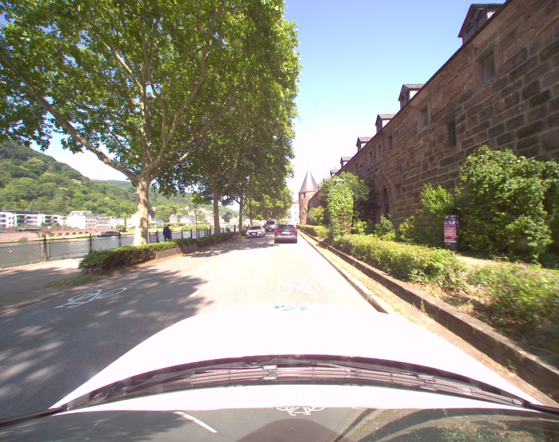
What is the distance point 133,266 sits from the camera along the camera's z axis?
8.89 metres

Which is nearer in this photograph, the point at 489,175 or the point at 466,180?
the point at 489,175

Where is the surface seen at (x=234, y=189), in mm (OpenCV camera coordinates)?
(-7929, -5507, 39226)

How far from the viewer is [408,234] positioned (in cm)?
1167

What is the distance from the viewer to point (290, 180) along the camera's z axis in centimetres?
4197

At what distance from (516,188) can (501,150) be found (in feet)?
5.83

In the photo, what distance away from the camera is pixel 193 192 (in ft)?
127

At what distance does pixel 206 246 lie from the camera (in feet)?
54.8

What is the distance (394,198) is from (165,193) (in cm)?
2739

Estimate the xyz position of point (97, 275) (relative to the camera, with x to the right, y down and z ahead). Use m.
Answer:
(-5.86, 1.75, 7.32)

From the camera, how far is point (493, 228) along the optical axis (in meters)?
6.71

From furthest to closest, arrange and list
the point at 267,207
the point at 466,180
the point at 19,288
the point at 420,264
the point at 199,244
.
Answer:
the point at 267,207
the point at 199,244
the point at 466,180
the point at 19,288
the point at 420,264

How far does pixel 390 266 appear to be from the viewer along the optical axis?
476 centimetres

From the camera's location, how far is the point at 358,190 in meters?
19.4

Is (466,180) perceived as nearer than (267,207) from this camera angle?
Yes

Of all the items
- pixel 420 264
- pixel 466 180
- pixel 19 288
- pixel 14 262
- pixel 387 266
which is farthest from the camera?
pixel 14 262

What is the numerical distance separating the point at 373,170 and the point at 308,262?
15.8m

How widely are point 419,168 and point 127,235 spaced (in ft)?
67.8

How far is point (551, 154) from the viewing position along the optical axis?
6.61m

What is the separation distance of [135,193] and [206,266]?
7.71 metres

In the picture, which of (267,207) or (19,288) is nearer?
(19,288)

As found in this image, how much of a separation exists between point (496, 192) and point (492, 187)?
387mm

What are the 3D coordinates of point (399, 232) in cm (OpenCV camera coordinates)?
(770, 75, 1371)
